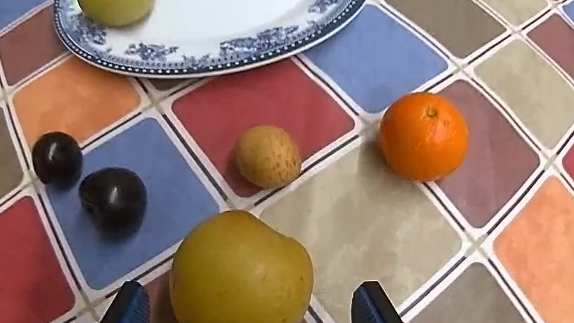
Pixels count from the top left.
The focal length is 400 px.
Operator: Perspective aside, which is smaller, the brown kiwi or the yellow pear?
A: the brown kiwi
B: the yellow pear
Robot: A
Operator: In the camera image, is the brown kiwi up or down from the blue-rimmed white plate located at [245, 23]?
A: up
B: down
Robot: B
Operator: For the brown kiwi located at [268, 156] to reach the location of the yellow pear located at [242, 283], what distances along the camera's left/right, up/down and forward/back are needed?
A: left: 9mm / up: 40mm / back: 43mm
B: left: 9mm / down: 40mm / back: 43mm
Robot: B
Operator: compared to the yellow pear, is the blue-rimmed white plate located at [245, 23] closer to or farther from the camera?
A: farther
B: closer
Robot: A
